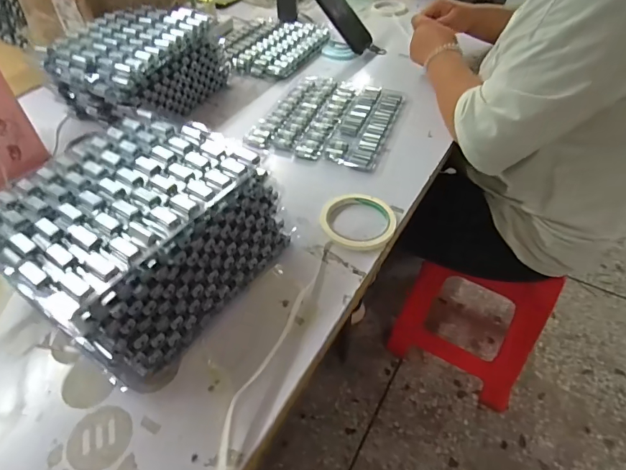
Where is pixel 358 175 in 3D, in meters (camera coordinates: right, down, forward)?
(0.067, -0.087, 0.604)

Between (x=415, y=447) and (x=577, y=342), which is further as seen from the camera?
(x=577, y=342)

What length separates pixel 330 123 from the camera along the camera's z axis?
2.247 feet

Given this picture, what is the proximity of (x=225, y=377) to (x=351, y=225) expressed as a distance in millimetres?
242

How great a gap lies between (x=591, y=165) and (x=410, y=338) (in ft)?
2.234

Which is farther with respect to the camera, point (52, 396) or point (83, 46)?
point (83, 46)

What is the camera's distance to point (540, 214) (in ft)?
2.302

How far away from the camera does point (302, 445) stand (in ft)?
3.429

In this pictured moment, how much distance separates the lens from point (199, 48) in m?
0.714

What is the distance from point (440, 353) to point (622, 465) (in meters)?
0.465

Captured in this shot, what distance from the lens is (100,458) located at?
34.8cm

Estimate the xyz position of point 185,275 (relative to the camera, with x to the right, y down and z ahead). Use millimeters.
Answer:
(-127, 40, 403)

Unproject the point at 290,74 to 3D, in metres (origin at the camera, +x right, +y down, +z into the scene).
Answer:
(-0.046, -0.316, 0.804)

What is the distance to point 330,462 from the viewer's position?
1.024 m

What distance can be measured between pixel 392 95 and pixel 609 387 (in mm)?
1006

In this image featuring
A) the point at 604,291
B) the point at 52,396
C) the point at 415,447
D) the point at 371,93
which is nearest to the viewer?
the point at 52,396

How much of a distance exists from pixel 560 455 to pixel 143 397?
41.50 inches

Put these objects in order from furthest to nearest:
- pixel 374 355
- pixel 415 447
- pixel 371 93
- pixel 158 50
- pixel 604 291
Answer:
pixel 604 291
pixel 374 355
pixel 415 447
pixel 371 93
pixel 158 50

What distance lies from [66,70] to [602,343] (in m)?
1.475

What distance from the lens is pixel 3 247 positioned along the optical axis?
36.9 cm

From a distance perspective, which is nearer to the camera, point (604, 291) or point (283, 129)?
point (283, 129)

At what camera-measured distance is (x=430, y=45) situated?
2.488ft

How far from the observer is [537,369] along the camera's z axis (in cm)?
115.4
